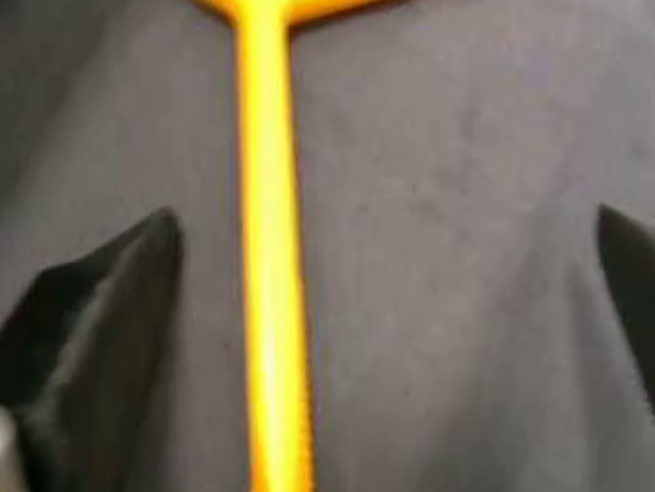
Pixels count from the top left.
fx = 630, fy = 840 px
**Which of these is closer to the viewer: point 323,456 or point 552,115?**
point 323,456

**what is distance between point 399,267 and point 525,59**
around 6.1 cm

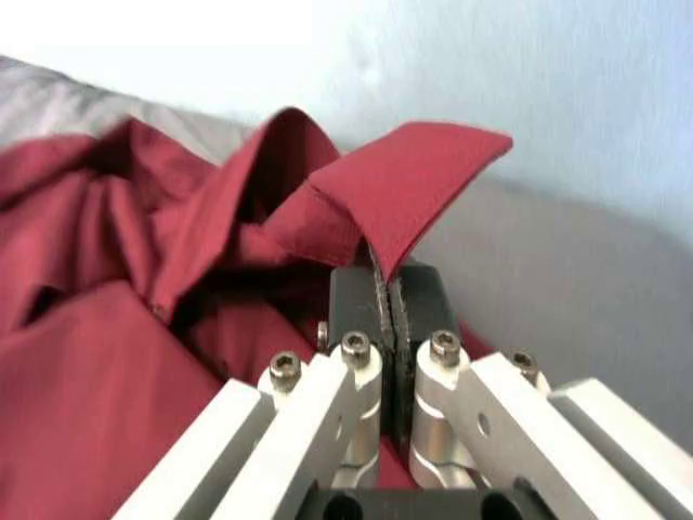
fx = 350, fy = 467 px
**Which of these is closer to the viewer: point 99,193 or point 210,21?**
point 99,193

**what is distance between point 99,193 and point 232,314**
around 14.3 cm

